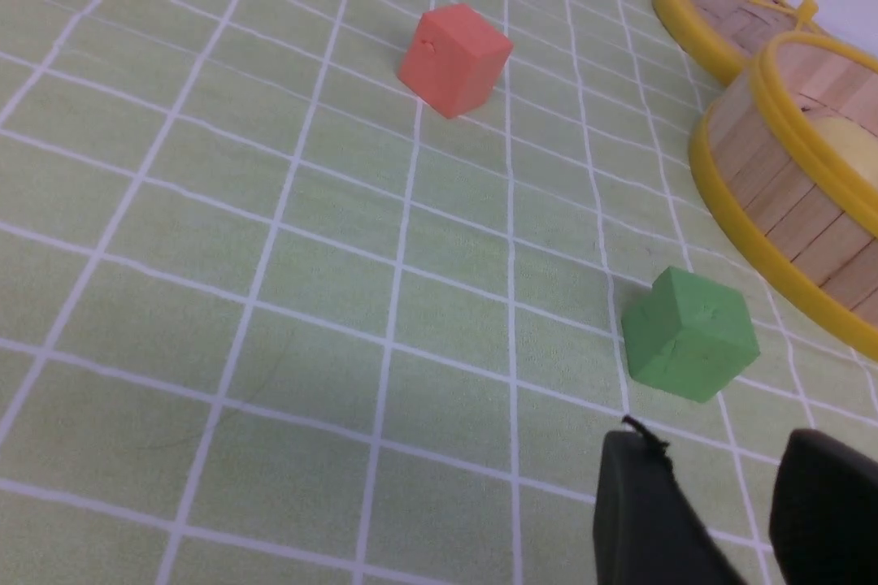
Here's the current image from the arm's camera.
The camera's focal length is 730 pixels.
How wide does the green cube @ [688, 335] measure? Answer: 5.4 centimeters
